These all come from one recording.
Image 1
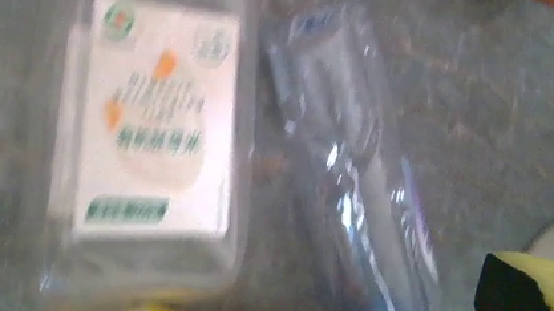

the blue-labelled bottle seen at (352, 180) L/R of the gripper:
right
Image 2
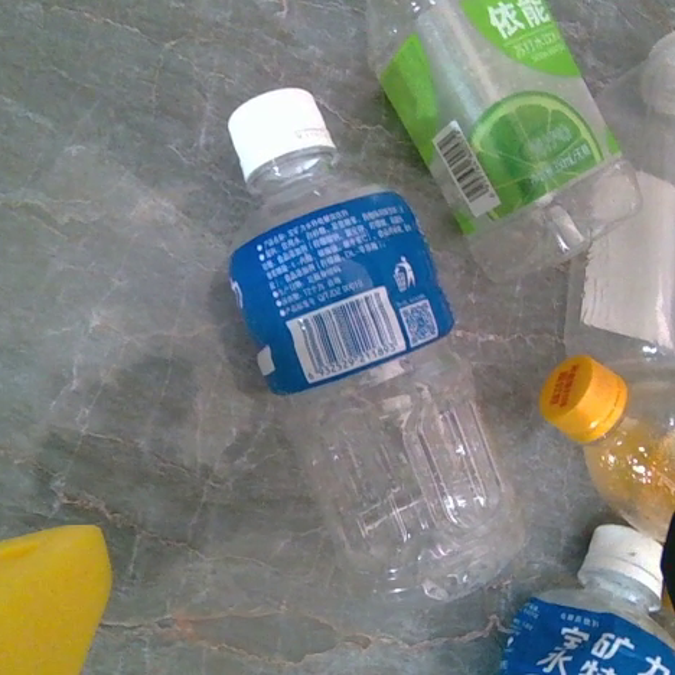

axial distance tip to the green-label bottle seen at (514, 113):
14 centimetres
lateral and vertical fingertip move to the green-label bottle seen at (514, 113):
right by 4 centimetres, up by 5 centimetres
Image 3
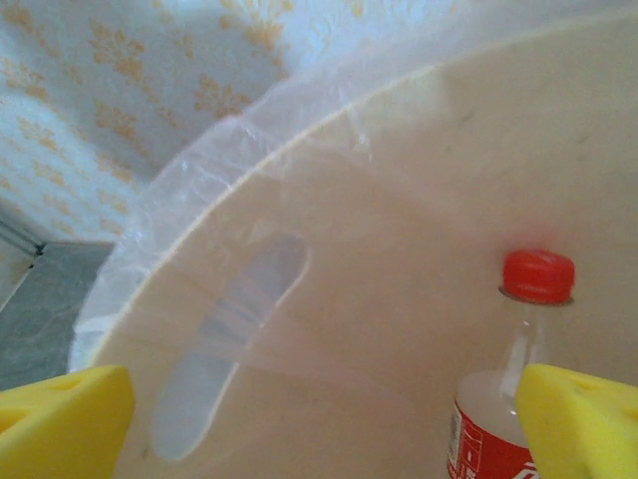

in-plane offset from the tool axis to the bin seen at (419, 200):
right by 4 centimetres, up by 2 centimetres
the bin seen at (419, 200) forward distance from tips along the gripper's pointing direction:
8 centimetres
